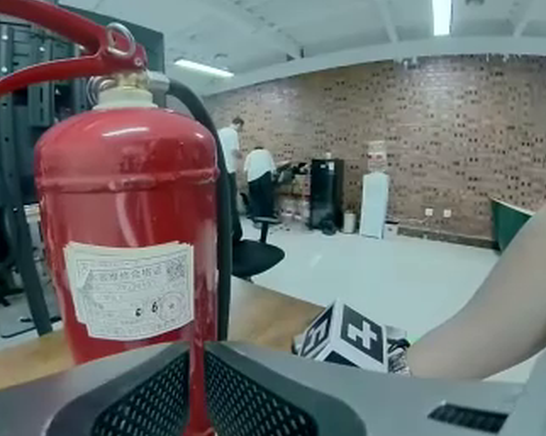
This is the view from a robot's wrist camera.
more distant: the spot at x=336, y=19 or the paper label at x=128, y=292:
The spot at x=336, y=19.
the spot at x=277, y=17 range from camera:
2.84 meters.
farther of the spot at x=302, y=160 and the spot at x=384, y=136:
The spot at x=302, y=160.
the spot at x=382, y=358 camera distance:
0.23 meters.
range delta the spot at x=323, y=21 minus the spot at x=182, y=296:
2.81 meters.
